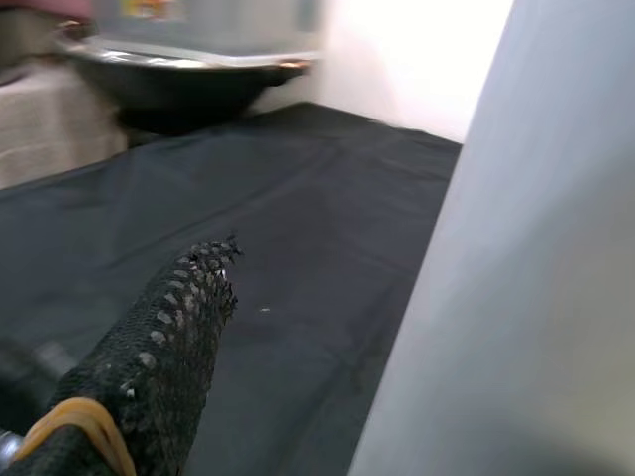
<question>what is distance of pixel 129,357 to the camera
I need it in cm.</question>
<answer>6.2 cm</answer>
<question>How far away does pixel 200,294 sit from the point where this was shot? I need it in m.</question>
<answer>0.080 m</answer>
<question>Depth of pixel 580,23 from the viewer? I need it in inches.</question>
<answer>1.5 in</answer>
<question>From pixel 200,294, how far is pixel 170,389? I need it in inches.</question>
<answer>0.8 in</answer>
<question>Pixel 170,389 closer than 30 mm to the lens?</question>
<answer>no</answer>
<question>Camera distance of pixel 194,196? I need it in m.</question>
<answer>0.432 m</answer>
